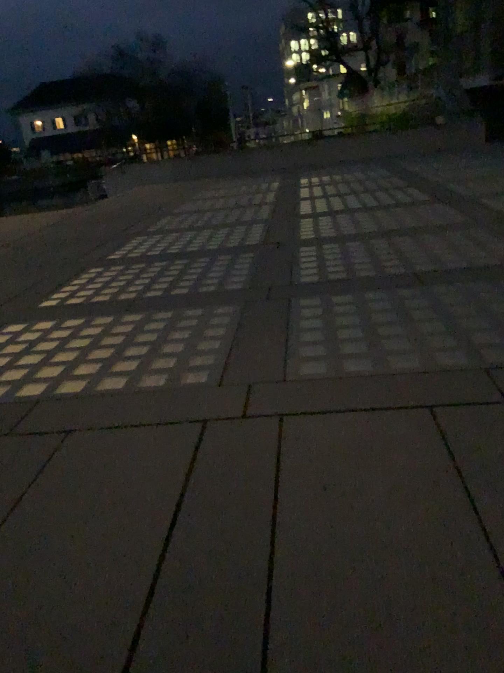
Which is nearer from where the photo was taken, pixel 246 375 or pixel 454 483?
pixel 454 483

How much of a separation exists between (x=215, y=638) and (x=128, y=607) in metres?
0.33

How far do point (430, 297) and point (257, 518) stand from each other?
2749mm

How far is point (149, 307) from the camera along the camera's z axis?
493cm

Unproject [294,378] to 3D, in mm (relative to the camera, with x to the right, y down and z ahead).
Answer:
(253, 289, 3271)

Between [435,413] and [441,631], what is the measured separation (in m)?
1.26

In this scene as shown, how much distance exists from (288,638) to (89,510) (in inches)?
41.6

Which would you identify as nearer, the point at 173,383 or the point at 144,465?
the point at 144,465

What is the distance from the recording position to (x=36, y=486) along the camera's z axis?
255 cm

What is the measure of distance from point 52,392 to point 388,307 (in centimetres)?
246

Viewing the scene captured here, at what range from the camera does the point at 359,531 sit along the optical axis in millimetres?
2014

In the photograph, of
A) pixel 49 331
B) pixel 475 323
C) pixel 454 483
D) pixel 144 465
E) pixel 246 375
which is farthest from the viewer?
pixel 49 331

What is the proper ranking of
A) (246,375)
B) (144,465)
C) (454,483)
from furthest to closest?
(246,375) → (144,465) → (454,483)

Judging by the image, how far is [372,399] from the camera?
115 inches

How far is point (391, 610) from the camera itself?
1.68 metres

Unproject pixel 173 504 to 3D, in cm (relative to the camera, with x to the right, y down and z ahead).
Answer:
(-32, 72, 230)

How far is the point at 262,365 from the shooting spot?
11.5 ft

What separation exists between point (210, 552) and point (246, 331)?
224 cm

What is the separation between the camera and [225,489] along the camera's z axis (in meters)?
2.35

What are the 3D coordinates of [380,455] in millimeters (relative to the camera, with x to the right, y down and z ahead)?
(567, 548, 2443)

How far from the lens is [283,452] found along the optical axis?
256cm

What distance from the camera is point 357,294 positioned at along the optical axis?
456 cm

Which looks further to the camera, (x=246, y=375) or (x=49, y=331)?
(x=49, y=331)
